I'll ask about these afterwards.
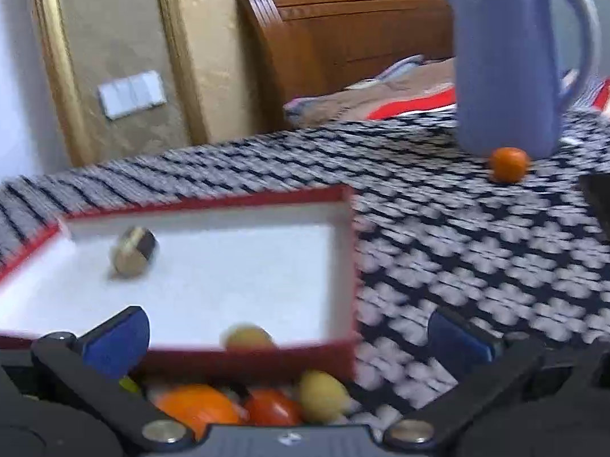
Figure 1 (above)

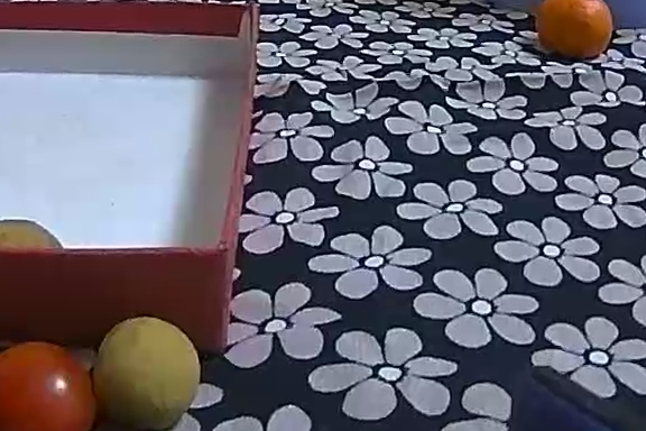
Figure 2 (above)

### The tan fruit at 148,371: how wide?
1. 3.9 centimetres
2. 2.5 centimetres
2

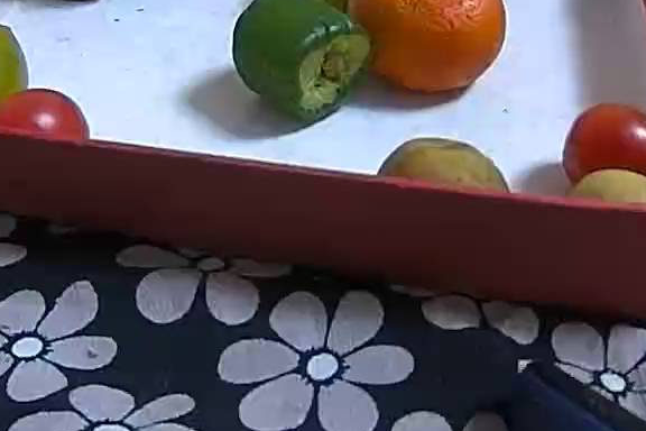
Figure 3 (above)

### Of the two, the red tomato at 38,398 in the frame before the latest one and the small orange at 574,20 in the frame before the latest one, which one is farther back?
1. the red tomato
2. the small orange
2

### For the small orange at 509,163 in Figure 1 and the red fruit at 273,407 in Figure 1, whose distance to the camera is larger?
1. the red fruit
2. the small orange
2

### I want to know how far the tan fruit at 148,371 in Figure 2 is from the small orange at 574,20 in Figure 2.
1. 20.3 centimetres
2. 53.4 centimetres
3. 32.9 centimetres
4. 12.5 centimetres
3

